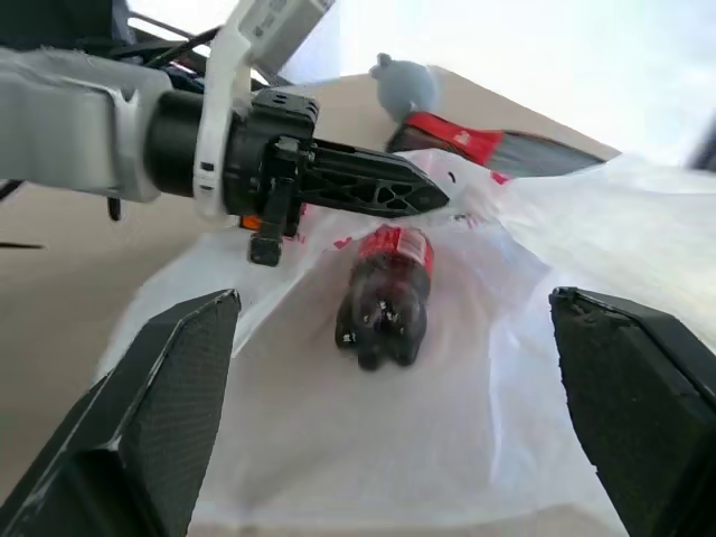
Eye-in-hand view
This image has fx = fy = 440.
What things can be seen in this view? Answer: A dark bottle with a red label, a whitish plastic bag, a blue-grey rounded toy-like object, a red and grey item, a robot arm and black gripper fingers.
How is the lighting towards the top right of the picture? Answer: It is very bright and washed out there, with little detail visible.
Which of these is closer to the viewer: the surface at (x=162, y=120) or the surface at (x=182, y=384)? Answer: the surface at (x=182, y=384)
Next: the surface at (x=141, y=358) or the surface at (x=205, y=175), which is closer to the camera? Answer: the surface at (x=141, y=358)
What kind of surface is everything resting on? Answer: Everything is on a plain tan or beige tabletop.
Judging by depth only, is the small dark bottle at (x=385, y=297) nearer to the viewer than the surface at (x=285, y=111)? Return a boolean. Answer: false
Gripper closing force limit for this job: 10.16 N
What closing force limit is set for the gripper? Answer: 10.16 N
